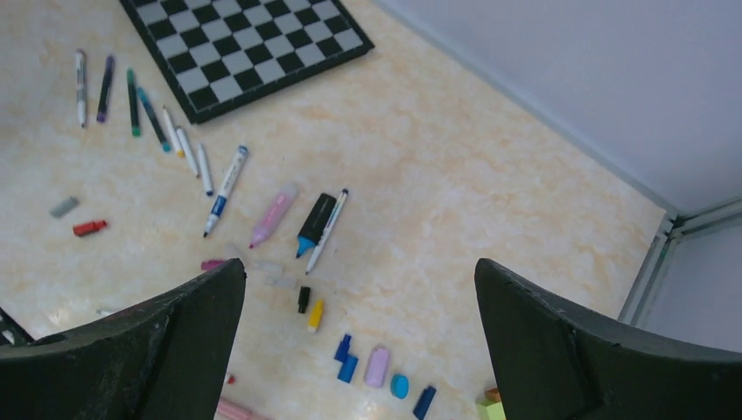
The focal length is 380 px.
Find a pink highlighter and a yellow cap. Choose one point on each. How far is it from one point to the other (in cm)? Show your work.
Pink highlighter: at (274, 214), depth ≈ 50.8 cm
Yellow cap: at (315, 317), depth ≈ 47.3 cm
Offset in the image plane ≈ 14.1 cm
Depth offset = 50.8 − 47.3 = 3.5 cm
Total distance = √(offset in the image plane² + depth offset²) = √(14.1² + 3.5²) = 14.5 cm
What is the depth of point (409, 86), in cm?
63.3
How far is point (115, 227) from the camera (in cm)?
48.5
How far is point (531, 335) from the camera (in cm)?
9.8
